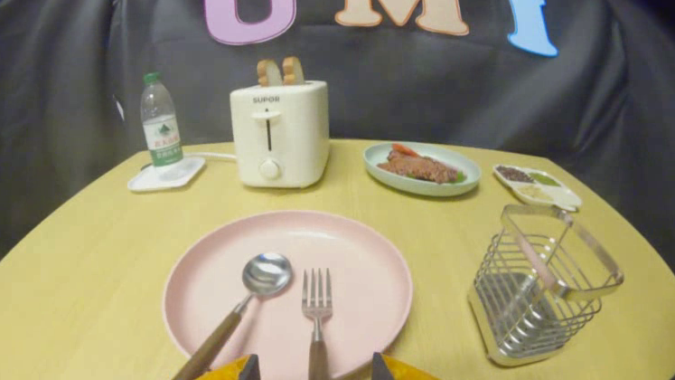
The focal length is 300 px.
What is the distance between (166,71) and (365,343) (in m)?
0.928

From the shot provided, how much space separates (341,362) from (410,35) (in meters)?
0.805

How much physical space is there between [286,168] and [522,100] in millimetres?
717

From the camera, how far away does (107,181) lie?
0.518 meters

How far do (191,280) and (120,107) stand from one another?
2.722 ft

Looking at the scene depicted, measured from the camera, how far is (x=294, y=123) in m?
0.384

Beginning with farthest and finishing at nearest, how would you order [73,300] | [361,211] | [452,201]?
[452,201] → [361,211] → [73,300]

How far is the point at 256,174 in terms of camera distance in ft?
1.381

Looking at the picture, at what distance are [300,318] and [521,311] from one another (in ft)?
0.558

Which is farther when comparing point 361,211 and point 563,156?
point 563,156

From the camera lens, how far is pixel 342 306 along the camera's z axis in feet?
0.734

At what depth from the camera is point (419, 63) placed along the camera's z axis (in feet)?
2.280

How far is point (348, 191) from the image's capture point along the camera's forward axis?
17.38 inches

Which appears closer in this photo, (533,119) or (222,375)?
(222,375)

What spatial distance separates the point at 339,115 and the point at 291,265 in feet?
1.956

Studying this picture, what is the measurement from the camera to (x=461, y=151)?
672mm

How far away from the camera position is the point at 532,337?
14.2 centimetres

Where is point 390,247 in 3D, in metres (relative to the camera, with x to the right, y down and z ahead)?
(0.050, 0.060, 0.266)

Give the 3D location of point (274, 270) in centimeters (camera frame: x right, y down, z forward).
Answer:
(-5.8, 8.4, 25.6)

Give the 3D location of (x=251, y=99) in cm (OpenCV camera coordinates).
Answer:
(-11.1, -14.4, 37.1)

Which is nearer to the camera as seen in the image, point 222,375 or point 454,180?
point 222,375

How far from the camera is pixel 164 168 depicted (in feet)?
1.551

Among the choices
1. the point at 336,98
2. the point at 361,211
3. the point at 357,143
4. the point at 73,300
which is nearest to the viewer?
the point at 73,300
